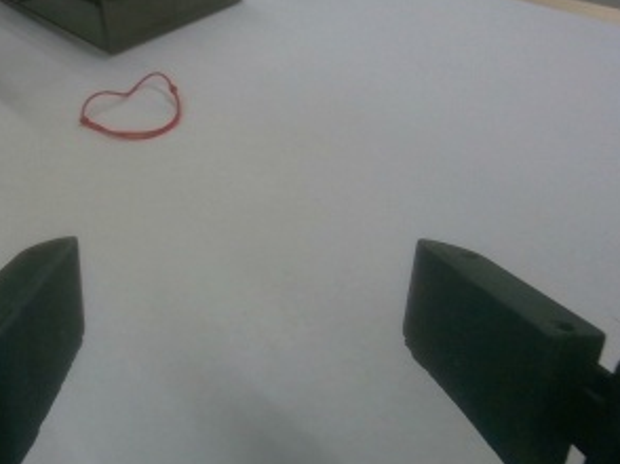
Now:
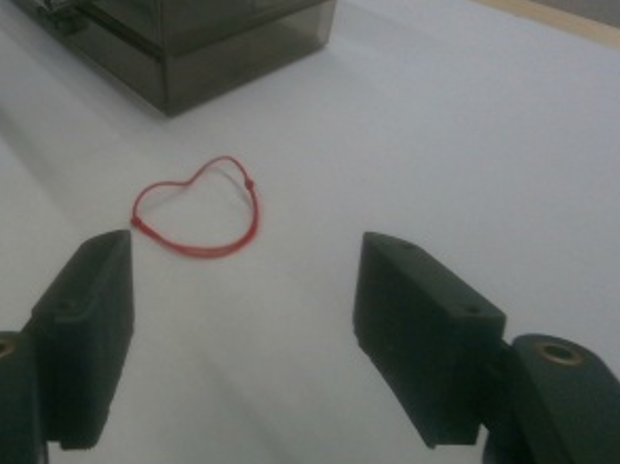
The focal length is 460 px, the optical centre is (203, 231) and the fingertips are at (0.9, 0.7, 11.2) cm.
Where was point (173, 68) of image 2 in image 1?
[109, 11]
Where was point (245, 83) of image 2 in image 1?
[175, 28]
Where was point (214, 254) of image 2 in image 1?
[147, 135]
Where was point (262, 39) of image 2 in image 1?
out of view
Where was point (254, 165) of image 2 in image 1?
[180, 80]
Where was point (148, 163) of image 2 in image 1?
[95, 84]
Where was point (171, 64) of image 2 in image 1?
[107, 7]
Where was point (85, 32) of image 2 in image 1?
out of view
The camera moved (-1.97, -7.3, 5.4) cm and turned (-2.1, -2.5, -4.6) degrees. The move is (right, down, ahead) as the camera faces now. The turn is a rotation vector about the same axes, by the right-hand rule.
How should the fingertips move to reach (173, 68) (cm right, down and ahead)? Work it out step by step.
Match in image 1: (109, 11)
Lens distortion: small
Corrected for the turn = (109, 11) rotated by (2.1, 2.5, 4.6) degrees = (147, -15)
Disparity in y = -15 − 68 = -83 px
Pixels from centre = -15 − 231 = -246 px
Depth = (focal length × move down − pixels from centre × move ahead) ÷ disparity = (460 × (-7.3) − (-246) × 5.4) ÷ (-83) = (-3358 − (-1328.4)) ÷ (-83) = -2029.6 ÷ (-83) = 24.5 cm
Right of the camera = (x − centre x) × depth ÷ focal length = (173 − 203) × 24.5 ÷ 460 = -1.6 cm
Down from the camera = (y − centre y) × depth ÷ focal length = (68 − 231) × 24.5 ÷ 460 = -8.7 cm
Offset = (right, down, depth) − fingertips = (-1.6, -8.7, 24.5) − (0.9, 0.7, 11.2) = (-2.5, -9.4, 13.3) cm
Would closing now pinch that exact spot? no
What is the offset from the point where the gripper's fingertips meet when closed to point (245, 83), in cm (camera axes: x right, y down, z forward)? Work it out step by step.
Match in image 1: (175, 28)
Lens distortion: small
Corrected for the turn = (175, 28) rotated by (2.1, 2.5, 4.6) degrees = (212, 7)
Disparity in y = 7 − 83 = -76 px
Pixels from centre = 7 − 231 = -224 px
Depth = (focal length × move down − pixels from centre × move ahead) ÷ disparity = (460 × (-7.3) − (-224) × 5.4) ÷ (-76) = (-3358 − (-1209.6)) ÷ (-76) = -2148.4 ÷ (-76) = 28.3 cm
Right of the camera = (x − centre x) × depth ÷ focal length = (245 − 203) × 28.3 ÷ 460 = 2.6 cm
Down from the camera = (y − centre y) × depth ÷ focal length = (83 − 231) × 28.3 ÷ 460 = -9.1 cm
Offset = (right, down, depth) − fingertips = (2.6, -9.1, 28.3) − (0.9, 0.7, 11.2) = (1.7, -9.8, 17.1) cm
Would closing now pinch that exact spot? no
